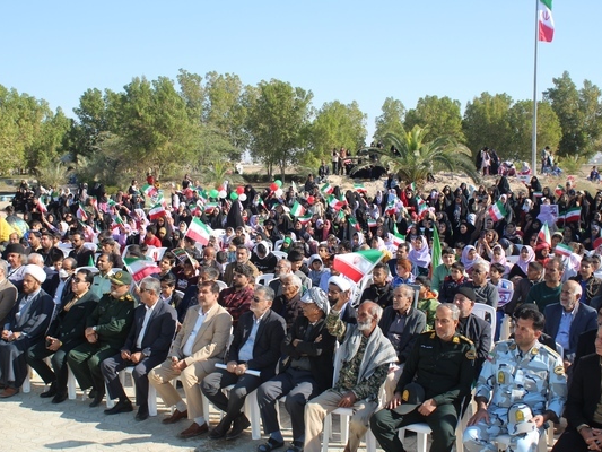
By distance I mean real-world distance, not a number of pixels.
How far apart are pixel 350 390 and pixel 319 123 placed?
38.8 meters

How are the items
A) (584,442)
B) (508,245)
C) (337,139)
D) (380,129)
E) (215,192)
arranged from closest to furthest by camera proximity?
(584,442)
(508,245)
(215,192)
(337,139)
(380,129)

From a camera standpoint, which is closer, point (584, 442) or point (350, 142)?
point (584, 442)

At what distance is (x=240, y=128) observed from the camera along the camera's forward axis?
57.8 meters

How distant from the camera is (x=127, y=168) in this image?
3844 centimetres

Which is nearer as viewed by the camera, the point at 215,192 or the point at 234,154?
the point at 215,192

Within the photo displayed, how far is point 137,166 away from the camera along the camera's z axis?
37886 mm

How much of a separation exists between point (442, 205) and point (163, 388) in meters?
12.0

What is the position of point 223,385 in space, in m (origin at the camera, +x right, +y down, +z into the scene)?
(-0.72, 1.47, 6.35)

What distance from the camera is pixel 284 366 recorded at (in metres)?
6.25

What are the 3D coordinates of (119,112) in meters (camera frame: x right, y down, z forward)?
(-10.10, -6.31, 38.29)

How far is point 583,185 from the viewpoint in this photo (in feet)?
82.3

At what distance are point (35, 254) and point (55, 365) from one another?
79.6 inches

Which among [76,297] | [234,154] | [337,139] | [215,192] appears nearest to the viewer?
[76,297]

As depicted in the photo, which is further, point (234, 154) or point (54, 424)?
point (234, 154)

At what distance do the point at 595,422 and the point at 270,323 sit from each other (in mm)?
2885

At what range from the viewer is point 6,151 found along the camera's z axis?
32016 mm

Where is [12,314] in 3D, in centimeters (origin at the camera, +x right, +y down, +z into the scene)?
(-335, 103, 800)

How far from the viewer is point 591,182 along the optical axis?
84.9ft

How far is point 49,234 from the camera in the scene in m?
11.6

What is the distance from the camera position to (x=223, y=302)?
7624 mm

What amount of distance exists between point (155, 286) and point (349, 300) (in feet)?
6.57

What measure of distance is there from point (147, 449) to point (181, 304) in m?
2.51
